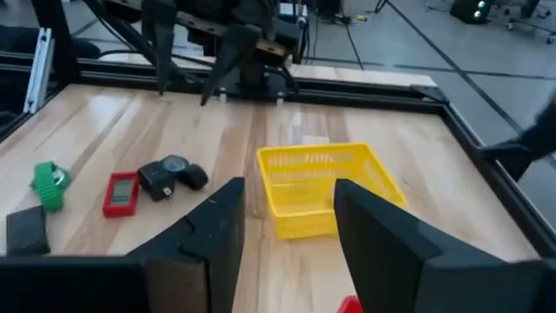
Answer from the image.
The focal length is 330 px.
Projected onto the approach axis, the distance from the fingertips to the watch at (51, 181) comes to 0.240m.
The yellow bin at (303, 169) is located 0.337m from the end effector's fingertips.
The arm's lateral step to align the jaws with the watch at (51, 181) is 0.253m left.
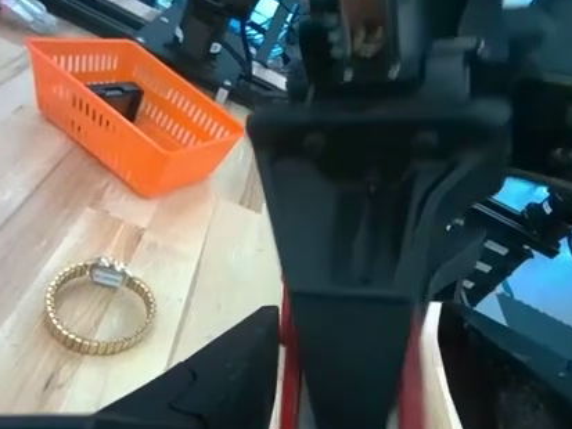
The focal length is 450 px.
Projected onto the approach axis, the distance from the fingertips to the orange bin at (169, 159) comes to 0.238m.
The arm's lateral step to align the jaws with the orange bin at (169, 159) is 0.126m left.
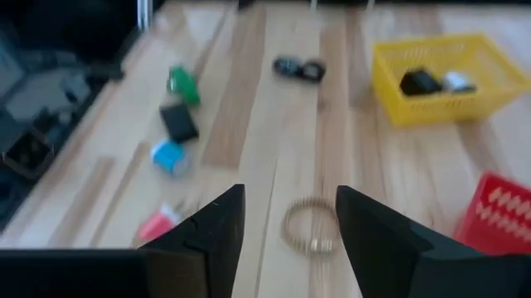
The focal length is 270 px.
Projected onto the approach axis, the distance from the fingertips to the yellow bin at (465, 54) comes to 0.301m.
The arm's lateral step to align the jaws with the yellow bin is 0.269m right.
